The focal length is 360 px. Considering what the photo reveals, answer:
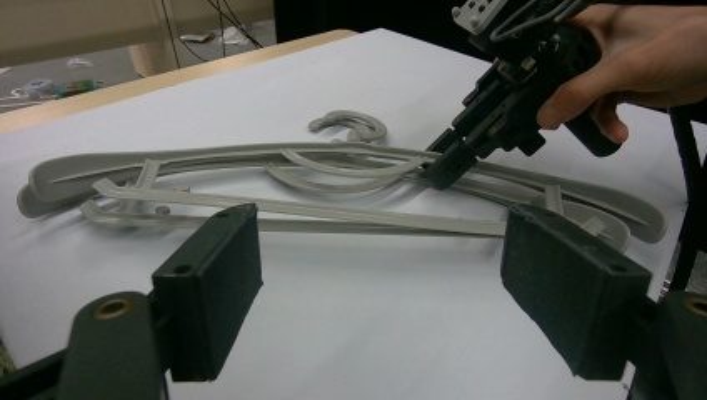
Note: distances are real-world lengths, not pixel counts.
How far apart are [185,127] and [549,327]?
0.368 m

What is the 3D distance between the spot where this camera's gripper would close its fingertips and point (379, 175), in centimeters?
18.5

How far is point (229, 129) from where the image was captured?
367 mm

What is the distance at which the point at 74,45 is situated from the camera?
1.304 m

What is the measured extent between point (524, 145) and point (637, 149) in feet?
0.704

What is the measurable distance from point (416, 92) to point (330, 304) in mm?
326

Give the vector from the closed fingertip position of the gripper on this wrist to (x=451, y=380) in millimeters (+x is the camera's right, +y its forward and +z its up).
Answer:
(42, 78, -89)

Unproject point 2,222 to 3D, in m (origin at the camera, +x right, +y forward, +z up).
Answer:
(-0.248, 0.254, -0.016)

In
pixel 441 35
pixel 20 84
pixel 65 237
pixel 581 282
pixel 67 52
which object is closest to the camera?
pixel 581 282

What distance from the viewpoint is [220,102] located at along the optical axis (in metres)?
0.408

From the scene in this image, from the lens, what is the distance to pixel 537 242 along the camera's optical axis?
0.087 meters

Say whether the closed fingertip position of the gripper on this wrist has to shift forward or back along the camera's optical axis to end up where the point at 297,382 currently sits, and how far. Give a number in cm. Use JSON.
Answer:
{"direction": "forward", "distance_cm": 7.2}

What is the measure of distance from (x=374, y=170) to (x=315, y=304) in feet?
0.405

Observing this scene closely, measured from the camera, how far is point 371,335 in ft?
0.682

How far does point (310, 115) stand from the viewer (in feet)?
1.307

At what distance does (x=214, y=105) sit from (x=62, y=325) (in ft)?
0.874

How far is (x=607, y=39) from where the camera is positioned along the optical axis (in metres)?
0.241

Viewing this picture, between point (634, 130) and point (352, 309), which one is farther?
point (634, 130)

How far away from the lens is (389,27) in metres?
1.243

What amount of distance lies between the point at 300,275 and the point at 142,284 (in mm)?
98

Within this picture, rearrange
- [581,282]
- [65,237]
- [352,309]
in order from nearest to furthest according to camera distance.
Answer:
[581,282] < [352,309] < [65,237]

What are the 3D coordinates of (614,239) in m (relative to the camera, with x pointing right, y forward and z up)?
(0.180, 0.248, -0.027)

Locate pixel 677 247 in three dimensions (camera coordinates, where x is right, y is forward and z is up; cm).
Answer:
(26.3, 29.1, -3.8)

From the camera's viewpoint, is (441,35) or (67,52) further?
(67,52)

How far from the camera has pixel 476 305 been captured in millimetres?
228

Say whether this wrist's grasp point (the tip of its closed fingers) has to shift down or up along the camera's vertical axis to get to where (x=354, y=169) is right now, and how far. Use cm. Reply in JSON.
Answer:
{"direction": "up", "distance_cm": 3.4}

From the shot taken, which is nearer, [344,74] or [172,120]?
[172,120]
